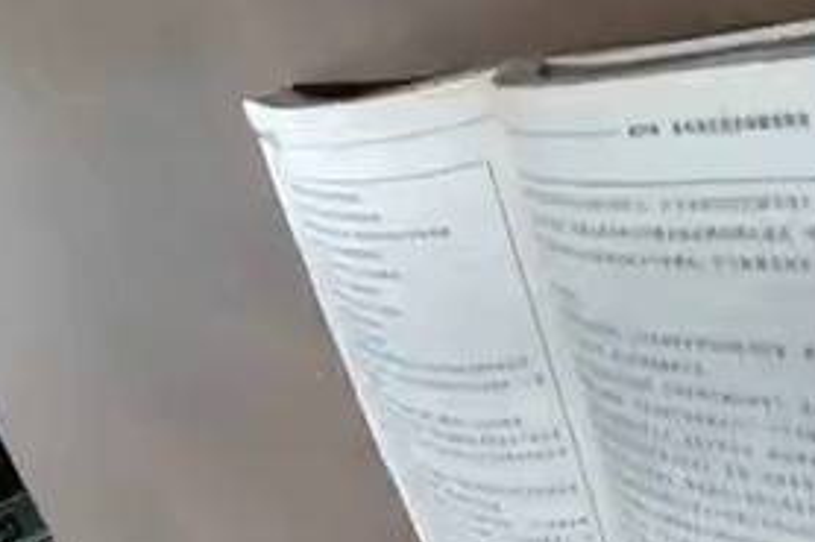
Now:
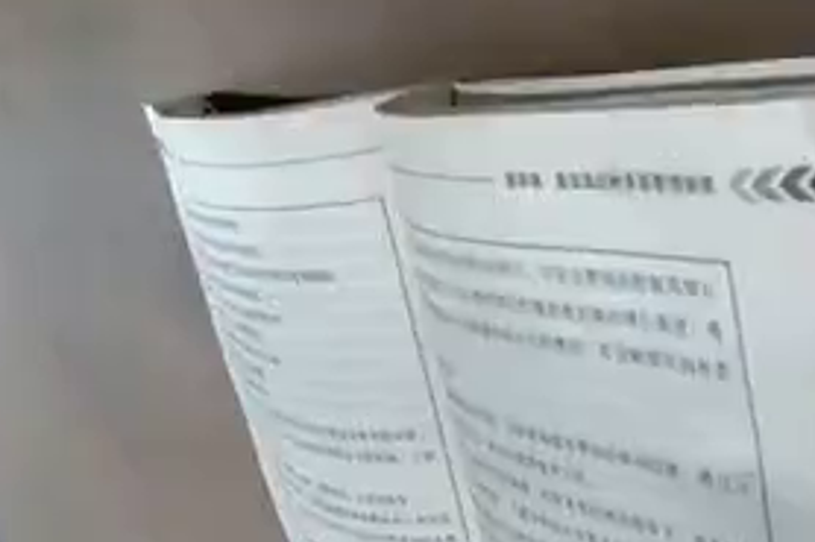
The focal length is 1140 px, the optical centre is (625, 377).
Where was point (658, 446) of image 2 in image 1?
[766, 334]
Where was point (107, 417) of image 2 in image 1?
[182, 398]
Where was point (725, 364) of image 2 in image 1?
out of view
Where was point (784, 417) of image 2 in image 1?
out of view
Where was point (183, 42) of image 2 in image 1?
[265, 41]
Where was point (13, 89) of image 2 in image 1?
[76, 99]
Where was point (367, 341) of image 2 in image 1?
[482, 285]
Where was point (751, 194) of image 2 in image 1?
out of view
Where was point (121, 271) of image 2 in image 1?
[198, 257]
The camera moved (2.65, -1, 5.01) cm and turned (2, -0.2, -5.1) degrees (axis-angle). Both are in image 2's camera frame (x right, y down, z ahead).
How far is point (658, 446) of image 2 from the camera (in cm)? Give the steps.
Match in image 1: (766, 334)
Lens distortion: small
Without the rotation = (766, 334) rotated by (-2, 0.2, 5.1) degrees = (771, 387)
Shift in x = 771 - 658 = 113 px
Pixels from centre = 771 - 625 = 146 px
Depth = (focal length · move right - pixels from centre · move ahead) / shift = (1140 · 2.65 - 146 · 5.01) / 113 = (3021 - 731.46) / 113 = 2289.54 / 113 = 20.3 cm
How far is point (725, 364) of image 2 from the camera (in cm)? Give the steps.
Match in image 1: out of view, so can't triangulate
Estimated depth ≈ 18.0 cm
